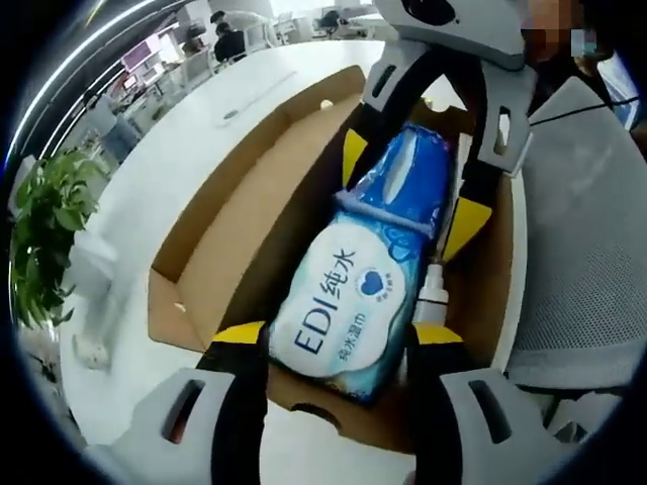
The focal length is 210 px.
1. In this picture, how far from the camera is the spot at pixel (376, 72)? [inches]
About 4.4 inches.
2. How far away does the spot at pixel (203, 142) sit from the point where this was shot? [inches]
I'd estimate 14.7 inches.
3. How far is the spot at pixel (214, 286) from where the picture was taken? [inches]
The spot at pixel (214, 286) sits about 5.5 inches away.
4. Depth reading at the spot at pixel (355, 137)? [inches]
Depth: 5.6 inches.
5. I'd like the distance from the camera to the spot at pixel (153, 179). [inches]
About 14.3 inches from the camera.
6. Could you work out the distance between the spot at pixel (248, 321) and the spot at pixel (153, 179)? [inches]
Roughly 18.7 inches.
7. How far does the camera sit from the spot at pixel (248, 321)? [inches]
5.2 inches or so.
